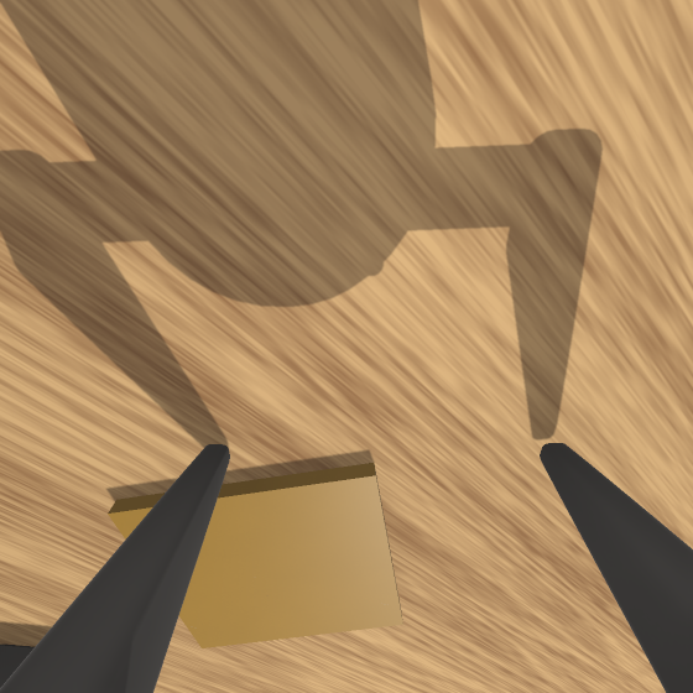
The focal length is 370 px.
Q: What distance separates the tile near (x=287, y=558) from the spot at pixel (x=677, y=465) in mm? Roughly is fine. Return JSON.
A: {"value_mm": 123}
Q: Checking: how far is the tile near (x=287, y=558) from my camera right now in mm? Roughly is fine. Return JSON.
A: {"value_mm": 118}
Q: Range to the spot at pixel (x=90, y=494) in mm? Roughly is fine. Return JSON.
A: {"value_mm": 110}
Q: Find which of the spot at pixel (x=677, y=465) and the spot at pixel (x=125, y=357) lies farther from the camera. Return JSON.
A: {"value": "spot at pixel (x=677, y=465)"}
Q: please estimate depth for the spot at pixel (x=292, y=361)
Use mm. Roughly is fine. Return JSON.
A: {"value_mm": 90}
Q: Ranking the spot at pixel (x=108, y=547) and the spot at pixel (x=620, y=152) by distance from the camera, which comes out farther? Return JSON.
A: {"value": "spot at pixel (x=108, y=547)"}
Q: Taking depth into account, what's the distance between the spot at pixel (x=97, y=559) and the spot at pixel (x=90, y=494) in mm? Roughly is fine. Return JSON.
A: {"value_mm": 32}
